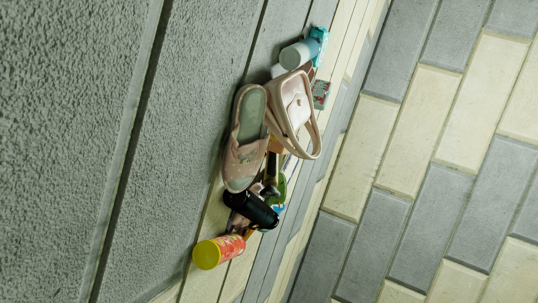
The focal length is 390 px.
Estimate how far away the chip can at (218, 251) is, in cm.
101.8
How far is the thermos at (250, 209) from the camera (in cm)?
107.2
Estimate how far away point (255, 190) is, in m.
1.15
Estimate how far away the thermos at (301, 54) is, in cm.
110.2
